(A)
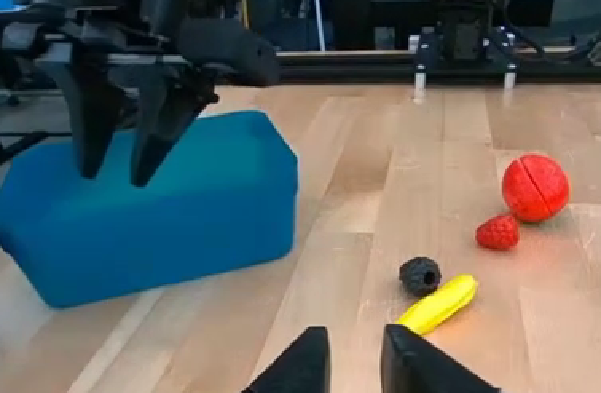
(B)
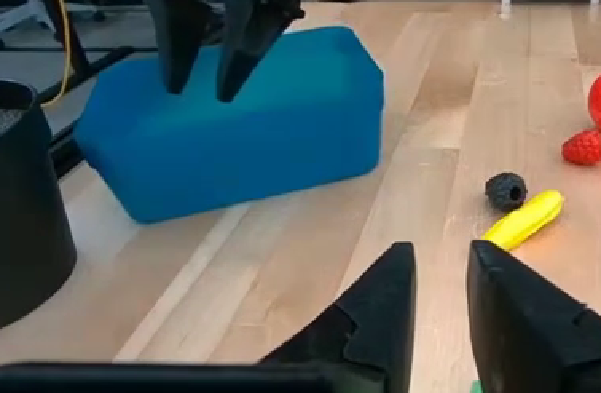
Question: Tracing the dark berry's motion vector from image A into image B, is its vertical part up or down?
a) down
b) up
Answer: b

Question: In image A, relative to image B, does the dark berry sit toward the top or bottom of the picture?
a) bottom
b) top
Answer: a

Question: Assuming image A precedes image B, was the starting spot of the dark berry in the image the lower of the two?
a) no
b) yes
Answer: b

